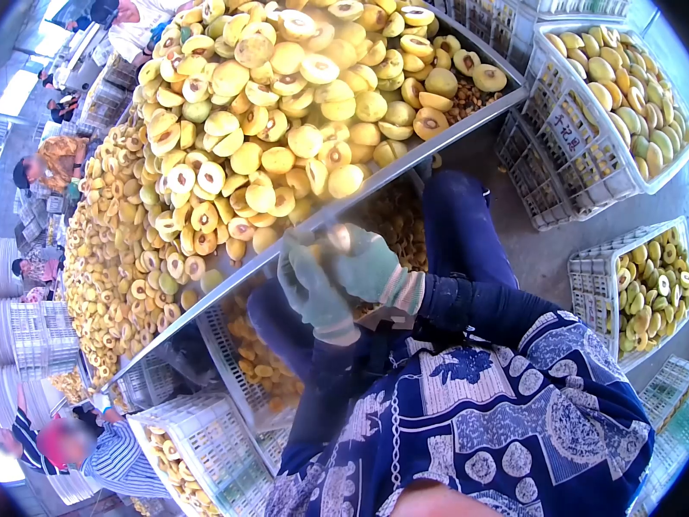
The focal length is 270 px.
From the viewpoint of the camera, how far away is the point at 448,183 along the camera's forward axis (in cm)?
38.9

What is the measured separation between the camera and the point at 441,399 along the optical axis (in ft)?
0.745

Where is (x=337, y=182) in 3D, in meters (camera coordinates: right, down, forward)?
(-0.011, -0.124, 0.420)

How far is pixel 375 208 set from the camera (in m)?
0.710

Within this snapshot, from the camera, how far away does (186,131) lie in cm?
38.4

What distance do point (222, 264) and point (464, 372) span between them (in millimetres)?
550

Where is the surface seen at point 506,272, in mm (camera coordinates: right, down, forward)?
(276, 23, 389)

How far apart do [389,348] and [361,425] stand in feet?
0.714

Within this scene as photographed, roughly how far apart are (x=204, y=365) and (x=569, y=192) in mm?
1426

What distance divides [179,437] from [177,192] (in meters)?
0.627

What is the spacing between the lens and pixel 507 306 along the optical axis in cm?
26.3

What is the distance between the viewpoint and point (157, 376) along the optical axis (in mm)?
1016

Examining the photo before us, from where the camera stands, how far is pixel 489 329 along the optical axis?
273 mm

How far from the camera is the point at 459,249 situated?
37.6cm

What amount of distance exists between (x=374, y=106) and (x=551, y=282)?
2.532 ft

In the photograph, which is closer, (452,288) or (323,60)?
(452,288)

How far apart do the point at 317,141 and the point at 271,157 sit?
84mm

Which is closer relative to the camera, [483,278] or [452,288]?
[452,288]

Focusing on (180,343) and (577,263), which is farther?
(180,343)

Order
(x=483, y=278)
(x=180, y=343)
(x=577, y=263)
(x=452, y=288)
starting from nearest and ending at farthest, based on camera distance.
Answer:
1. (x=452, y=288)
2. (x=483, y=278)
3. (x=577, y=263)
4. (x=180, y=343)

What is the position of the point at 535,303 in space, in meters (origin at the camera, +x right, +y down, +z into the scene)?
(0.227, 0.054, 0.250)

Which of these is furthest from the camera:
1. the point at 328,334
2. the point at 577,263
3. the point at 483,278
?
the point at 577,263

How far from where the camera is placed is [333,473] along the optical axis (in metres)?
0.192
